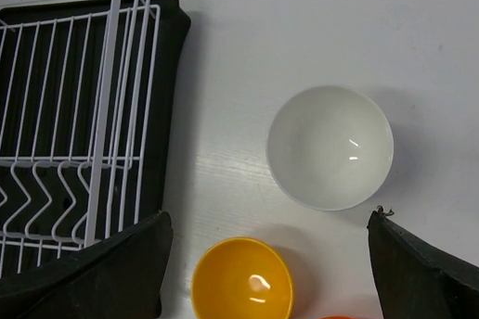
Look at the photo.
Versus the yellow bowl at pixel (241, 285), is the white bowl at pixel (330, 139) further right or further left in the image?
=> Right
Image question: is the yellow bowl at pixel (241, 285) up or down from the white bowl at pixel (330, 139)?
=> Down
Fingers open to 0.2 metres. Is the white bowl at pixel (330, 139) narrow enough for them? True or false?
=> True
